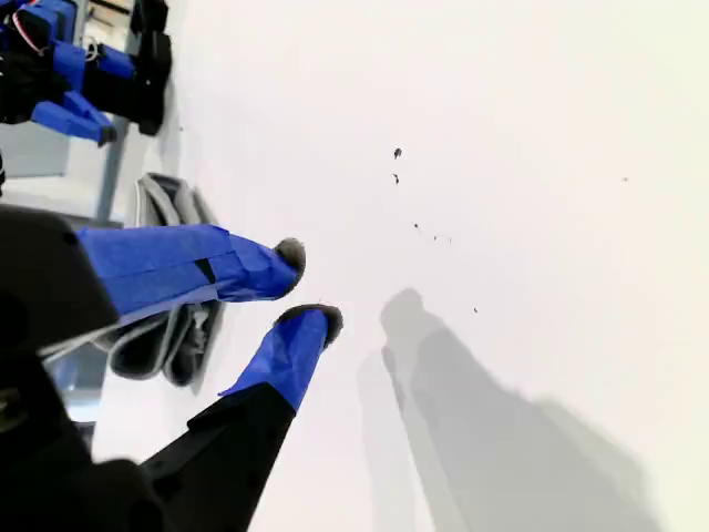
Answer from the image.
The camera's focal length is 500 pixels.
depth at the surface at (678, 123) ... 93 mm
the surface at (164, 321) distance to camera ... 309 mm
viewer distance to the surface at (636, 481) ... 92 mm
